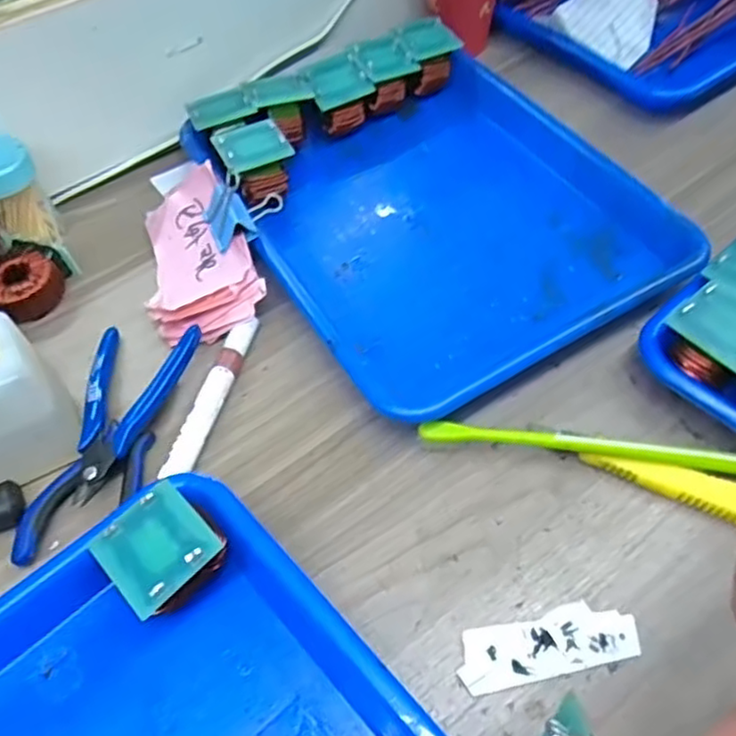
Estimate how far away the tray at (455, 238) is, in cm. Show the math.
Edge pixels: (356, 388), (673, 208)
Actual size ≈ 25.5 cm
Size in pixels = sqrt((673 - 356)^2 + (388 - 208)^2) = 365 px
Focal length ≈ 660 px
Distance = focal length * actual size / size in pixels = 660 * 25.5 / 365 = 46.1 cm
